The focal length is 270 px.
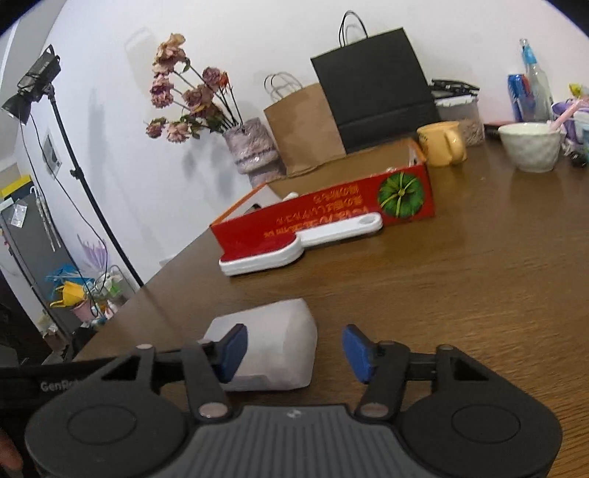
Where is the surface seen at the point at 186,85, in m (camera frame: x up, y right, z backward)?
(0.647, -0.394, -0.774)

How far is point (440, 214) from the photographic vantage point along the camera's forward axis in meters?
0.309

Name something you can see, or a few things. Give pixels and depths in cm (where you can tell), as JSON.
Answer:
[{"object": "yellow mug", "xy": [441, 143], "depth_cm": 43.5}, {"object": "white bowl", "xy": [530, 146]}, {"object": "jar", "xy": [268, 345], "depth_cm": 16.5}]

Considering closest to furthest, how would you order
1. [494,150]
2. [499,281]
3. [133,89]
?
[499,281] < [494,150] < [133,89]

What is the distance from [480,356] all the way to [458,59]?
752 mm

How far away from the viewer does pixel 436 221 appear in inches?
11.74

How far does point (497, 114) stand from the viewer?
508mm

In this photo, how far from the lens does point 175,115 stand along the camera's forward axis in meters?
0.875

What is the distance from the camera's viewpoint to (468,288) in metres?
0.191

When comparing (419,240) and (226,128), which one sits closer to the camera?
(419,240)

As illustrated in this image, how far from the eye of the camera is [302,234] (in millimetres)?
364

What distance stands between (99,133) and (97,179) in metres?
0.312

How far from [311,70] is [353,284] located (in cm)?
68.9

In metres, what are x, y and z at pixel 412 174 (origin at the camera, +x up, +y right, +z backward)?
(0.106, 0.136, -0.286)

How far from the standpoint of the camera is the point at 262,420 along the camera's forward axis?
0.053 metres

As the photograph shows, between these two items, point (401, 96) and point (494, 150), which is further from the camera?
point (401, 96)

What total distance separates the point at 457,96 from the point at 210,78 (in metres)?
0.612

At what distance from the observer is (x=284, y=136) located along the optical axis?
748 millimetres
